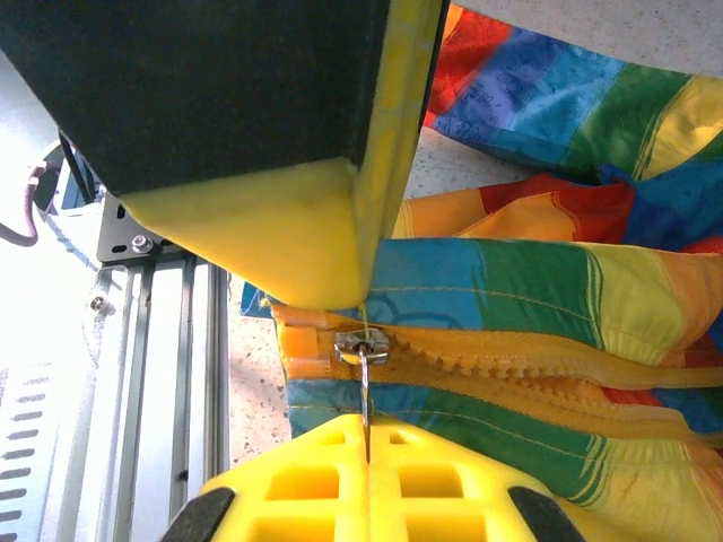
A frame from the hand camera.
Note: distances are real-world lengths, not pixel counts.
pixel (515, 68) → pixel (343, 226) length: 42.5 centimetres
farther-by pixel (515, 68) vs pixel (586, 201): 12.3 centimetres
pixel (689, 124) depth from viewpoint: 36.7 centimetres
pixel (141, 239) range from camera: 31.8 centimetres
estimated depth of pixel (343, 226): 5.9 centimetres
viewer distance to pixel (158, 241): 31.9 centimetres
pixel (537, 203) depth estimate: 29.5 centimetres
